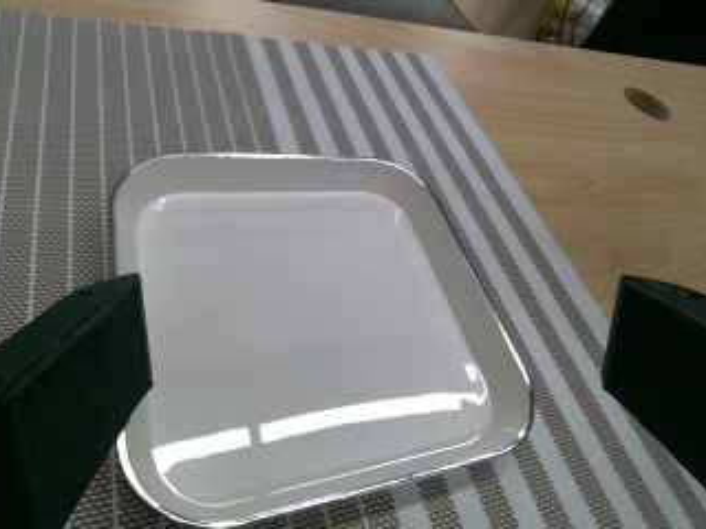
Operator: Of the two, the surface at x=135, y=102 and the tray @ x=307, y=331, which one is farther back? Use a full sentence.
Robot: Comparing the tray @ x=307, y=331 and the surface at x=135, y=102, the more distant object is the surface at x=135, y=102.
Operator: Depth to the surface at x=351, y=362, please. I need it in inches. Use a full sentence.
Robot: The distance from the camera to the surface at x=351, y=362 is 7.6 inches.
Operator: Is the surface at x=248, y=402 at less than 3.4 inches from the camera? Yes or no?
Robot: No.
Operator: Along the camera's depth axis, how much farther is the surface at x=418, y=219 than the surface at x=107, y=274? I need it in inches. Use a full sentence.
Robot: Along the depth axis, the surface at x=418, y=219 lies beyond the surface at x=107, y=274 by 2.6 inches.
